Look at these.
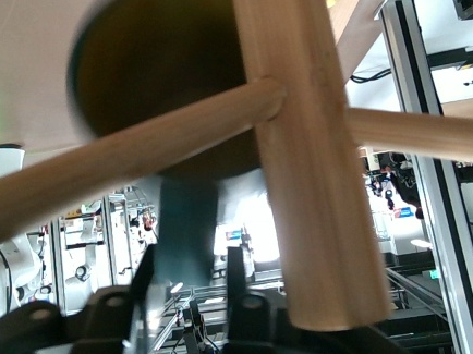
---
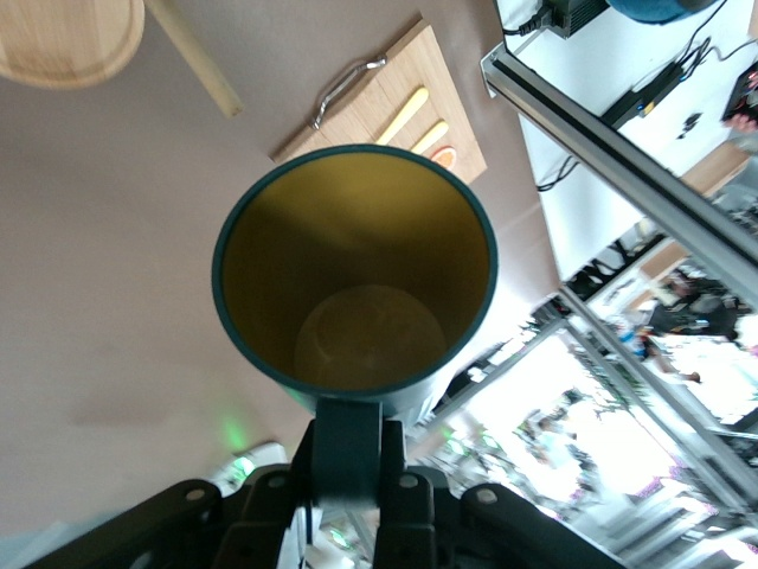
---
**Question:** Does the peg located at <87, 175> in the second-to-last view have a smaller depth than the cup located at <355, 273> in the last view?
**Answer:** Yep.

